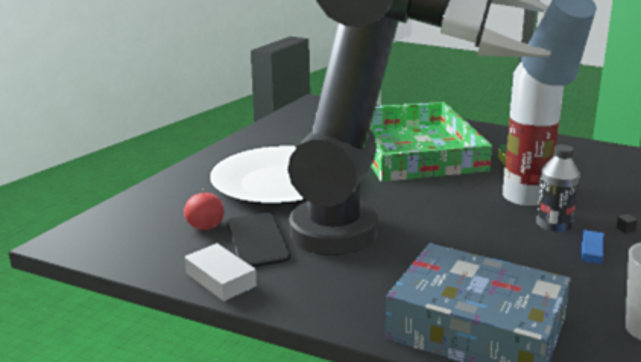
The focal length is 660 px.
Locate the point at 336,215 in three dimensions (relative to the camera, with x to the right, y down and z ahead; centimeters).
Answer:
(2.6, 5.2, 104.0)

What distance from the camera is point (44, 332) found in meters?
2.186

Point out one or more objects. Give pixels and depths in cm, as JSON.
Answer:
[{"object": "block", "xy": [593, 247], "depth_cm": 99.9}, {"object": "bin", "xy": [421, 134], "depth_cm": 149.4}, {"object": "bottle", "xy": [558, 190], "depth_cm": 104.8}, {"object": "phone", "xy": [257, 239], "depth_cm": 107.5}]

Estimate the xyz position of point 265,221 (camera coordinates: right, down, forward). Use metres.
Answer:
(-0.088, 0.065, 1.129)

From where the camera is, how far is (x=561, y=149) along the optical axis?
104.1 cm

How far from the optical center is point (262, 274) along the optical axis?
0.999m

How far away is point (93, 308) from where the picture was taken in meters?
2.287

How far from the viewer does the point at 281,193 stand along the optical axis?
1.230 metres

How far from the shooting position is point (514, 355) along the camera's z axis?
76.1cm

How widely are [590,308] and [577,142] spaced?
2.145ft

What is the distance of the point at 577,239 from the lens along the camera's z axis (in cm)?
105.3

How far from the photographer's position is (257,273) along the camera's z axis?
39.51 inches

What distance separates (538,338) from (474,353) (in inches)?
3.38
